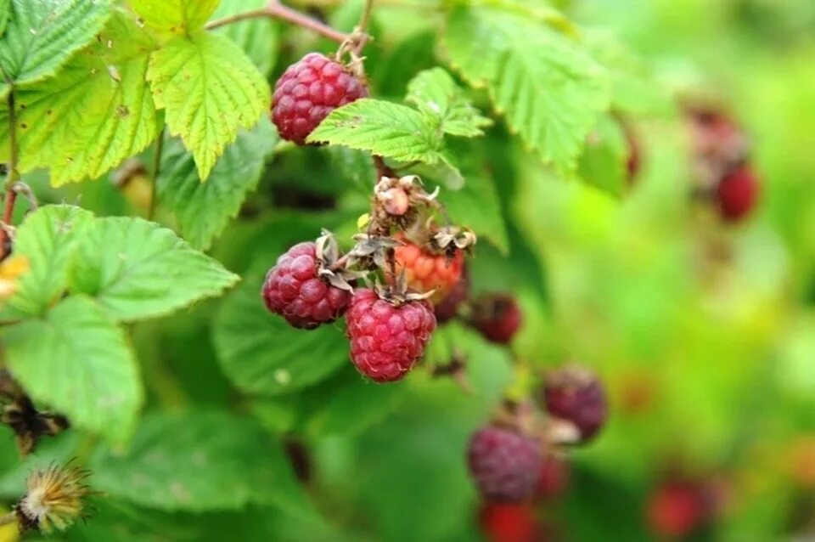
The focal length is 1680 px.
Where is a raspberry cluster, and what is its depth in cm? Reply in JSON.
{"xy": [724, 164], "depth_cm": 50.0}
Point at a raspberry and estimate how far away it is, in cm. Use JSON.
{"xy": [311, 94], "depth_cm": 33.3}
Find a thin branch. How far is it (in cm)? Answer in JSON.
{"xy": [155, 174], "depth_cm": 36.5}
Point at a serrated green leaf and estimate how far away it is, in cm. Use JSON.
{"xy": [200, 465], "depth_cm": 41.9}
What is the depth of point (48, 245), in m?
0.303
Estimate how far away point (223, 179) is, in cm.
36.1
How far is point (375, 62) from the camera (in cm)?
40.6
